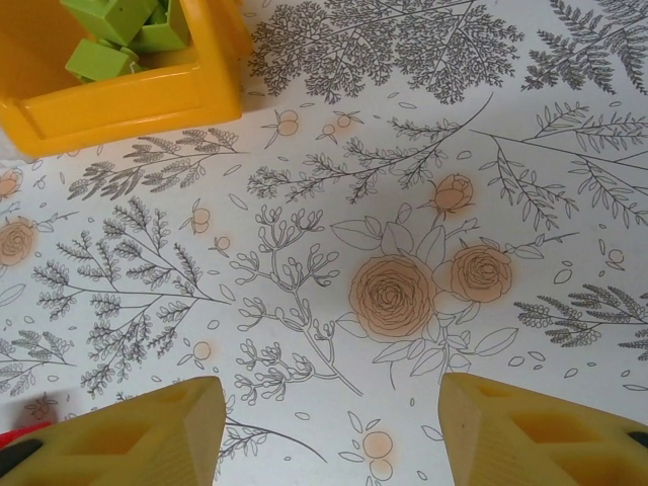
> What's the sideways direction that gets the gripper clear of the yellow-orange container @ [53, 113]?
Right.
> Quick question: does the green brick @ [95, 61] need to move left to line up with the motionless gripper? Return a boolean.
False
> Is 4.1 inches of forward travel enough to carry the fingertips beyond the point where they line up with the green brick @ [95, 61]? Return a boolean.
False
